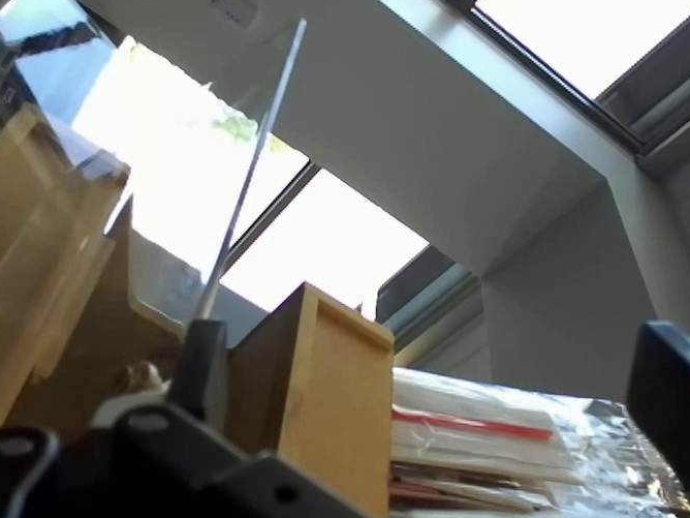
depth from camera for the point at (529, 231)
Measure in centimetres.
250.6 cm

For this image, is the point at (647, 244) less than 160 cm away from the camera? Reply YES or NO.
NO

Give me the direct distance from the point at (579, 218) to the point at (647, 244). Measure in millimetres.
237 mm

